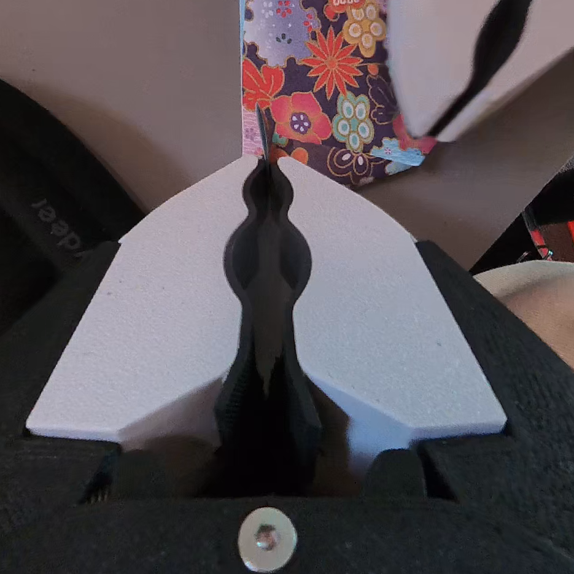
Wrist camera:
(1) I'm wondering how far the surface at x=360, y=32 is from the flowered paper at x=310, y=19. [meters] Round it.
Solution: 0.02
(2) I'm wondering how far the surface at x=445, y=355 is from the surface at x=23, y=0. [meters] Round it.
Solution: 0.12
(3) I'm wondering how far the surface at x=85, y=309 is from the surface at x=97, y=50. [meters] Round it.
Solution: 0.08
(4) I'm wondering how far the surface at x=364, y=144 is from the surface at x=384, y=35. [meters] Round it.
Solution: 0.04
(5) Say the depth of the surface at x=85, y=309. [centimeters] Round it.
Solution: 8
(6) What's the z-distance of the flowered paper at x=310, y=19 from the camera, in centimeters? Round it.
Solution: 15
